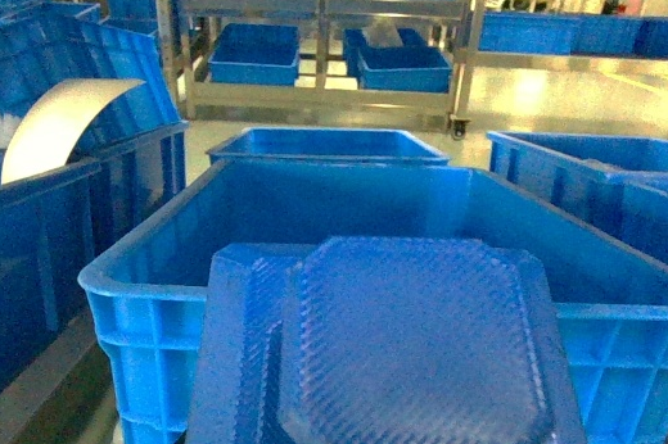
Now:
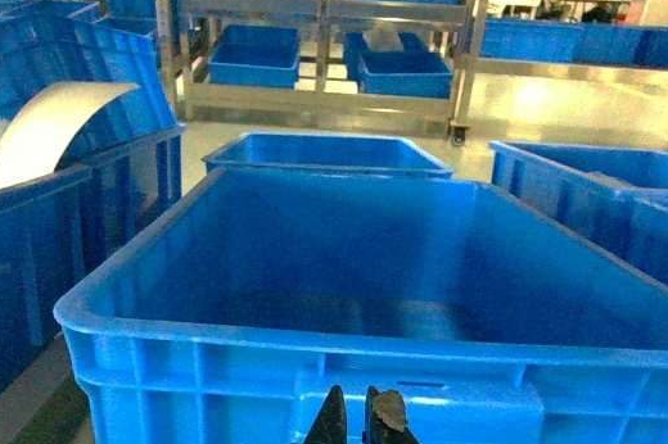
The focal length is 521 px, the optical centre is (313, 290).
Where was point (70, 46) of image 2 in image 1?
[77, 45]
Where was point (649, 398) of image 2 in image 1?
[622, 349]
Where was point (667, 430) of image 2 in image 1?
[640, 379]
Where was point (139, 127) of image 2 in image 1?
[145, 123]
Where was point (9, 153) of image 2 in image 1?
[22, 147]
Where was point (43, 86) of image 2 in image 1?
[52, 84]
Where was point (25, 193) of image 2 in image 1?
[38, 184]
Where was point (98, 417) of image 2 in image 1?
[119, 378]
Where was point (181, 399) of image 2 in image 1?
[194, 360]
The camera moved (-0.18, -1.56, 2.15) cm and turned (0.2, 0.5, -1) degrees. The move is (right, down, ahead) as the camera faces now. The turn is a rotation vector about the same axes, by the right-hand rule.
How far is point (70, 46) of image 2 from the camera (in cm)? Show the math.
Same point in image 1: (77, 45)
Lens distortion: small
Corrected for the turn = (77, 45) rotated by (-0.2, -0.5, 1) degrees = (76, 42)
Parallax in x = 76 − 70 = 6 px, too small to triangulate
Depth ≈ 62.0 cm
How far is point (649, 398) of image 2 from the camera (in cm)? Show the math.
Same point in image 1: (622, 349)
Lens distortion: small
Corrected for the turn = (622, 349) rotated by (-0.2, -0.5, 1) degrees = (615, 356)
Parallax in y = 356 − 398 = -42 px
Pixels from centre = 356 − 290 = 66 px
Depth = (focal length × move down − pixels from centre × move ahead) / parallax = (521 × (-1.56) − 66 × 2.15) / (-42) = (-812.76 − 141.9) / (-42) = -954.66 / (-42) = 22.7 cm
